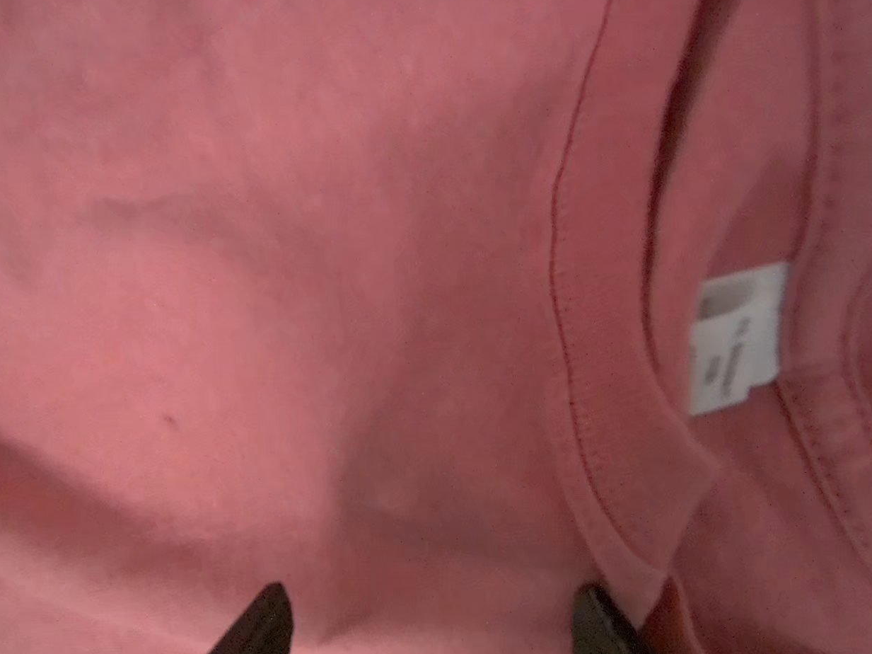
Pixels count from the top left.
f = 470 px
Prompt: To back the gripper away from the collar near (612, 351) along the image's horizontal axis, should it move left or right?
Options: right | left
Response: left

Prompt: which way should the gripper go, right or left, to give the white neck label near (737, 338) more room?
Options: left | right
Response: left

